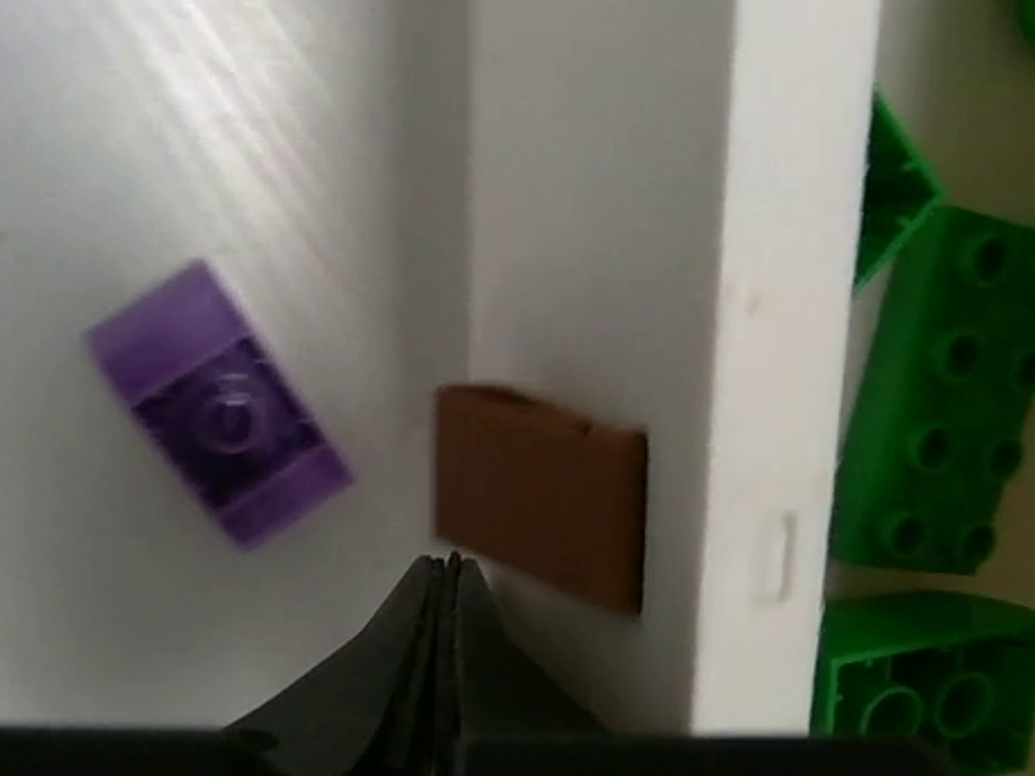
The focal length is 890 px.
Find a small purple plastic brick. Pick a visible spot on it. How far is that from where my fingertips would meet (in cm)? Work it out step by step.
Where the fingertips would meet: at (445, 576), depth ≈ 14.9 cm
Small purple plastic brick: at (179, 353), depth ≈ 18.2 cm
Forward = object depth − fingertip depth = 18.2 − 14.9 = 3.3 cm
Right of the fingertips ≈ -5.7 cm
Down from the fingertips ≈ -4.2 cm
Straight-line distance = √(forward² + right² + down²) = √(3.3² + (-5.7)² + (-4.2)²) = 7.8 cm
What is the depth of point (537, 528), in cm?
9.8
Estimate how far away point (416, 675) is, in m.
0.097
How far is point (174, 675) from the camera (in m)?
0.222
